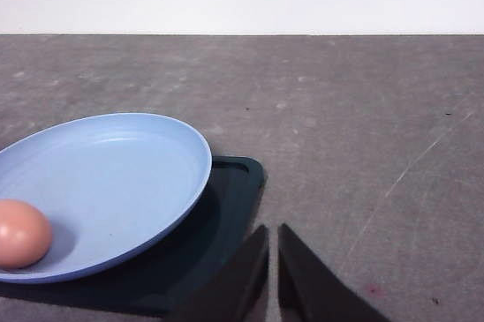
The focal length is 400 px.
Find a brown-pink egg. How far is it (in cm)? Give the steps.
Pixel: (15, 233)
Edges: (17, 200), (17, 268)
Apparent size = 268 - 200 = 68 px
Real size: about 4.6 cm
Depth = focal length * real size / apparent size = 400 * 4.6 / 68 = 27.1 cm
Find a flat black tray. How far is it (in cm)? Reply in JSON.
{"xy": [219, 230], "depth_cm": 29.8}
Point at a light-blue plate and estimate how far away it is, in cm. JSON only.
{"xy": [132, 178], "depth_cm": 35.0}
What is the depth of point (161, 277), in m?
0.264
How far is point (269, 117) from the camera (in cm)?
45.2
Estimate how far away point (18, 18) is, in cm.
76.1
